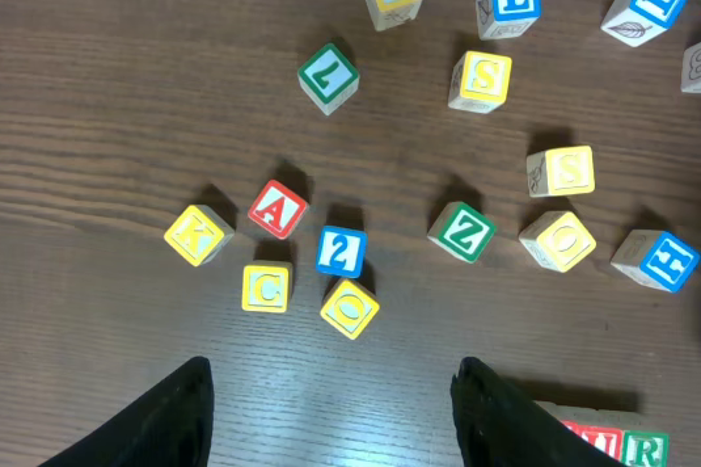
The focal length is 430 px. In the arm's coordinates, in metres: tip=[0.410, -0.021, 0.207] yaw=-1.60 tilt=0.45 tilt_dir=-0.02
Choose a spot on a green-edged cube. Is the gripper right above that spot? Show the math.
Green-edged cube: pixel (645, 446)
Where the gripper would land: (328, 275)
Offset right in the picture ~ 0.212 m
Offset up in the picture ~ -0.108 m
Picture right, in the arm's axes = (cos(yaw), sin(yaw)) = (cos(-1.60), sin(-1.60)) = (-0.029, -1.000)
Picture up, in the arm's axes = (-sin(yaw), cos(yaw)) = (1.000, -0.029)
Move = offset right * picture right + offset up * picture up = 0.212 * (-0.029, -1.000) + (-0.108) * (1.000, -0.029) = (-0.114, -0.209) m
Goal = tip + move = (0.410, -0.021) + (-0.114, -0.209) = (0.296, -0.230) m
Distance to move = sqrt((-0.114)**2 + (-0.209)**2) = 0.238 m
Lined up (within 0.02 m)? 0.238 >= 0.02, so no
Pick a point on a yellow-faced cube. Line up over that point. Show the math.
Yellow-faced cube: pixel (350, 307)
Where the gripper would land: (328, 275)
Offset right in the picture ~ 0.016 m
Offset up in the picture ~ -0.018 m
Picture right, in the arm's axes = (cos(yaw), sin(yaw)) = (cos(-1.60), sin(-1.60)) = (-0.029, -1.000)
Picture up, in the arm's axes = (-sin(yaw), cos(yaw)) = (1.000, -0.029)
Move = offset right * picture right + offset up * picture up = 0.016 * (-0.029, -1.000) + (-0.018) * (1.000, -0.029) = (-0.018, -0.015) m
Goal = tip + move = (0.410, -0.021) + (-0.018, -0.015) = (0.392, -0.036) m
Distance to move = sqrt((-0.018)**2 + (-0.015)**2) = 0.023 m
Lined up already (within 0.02 m)? 0.023 >= 0.02, so no
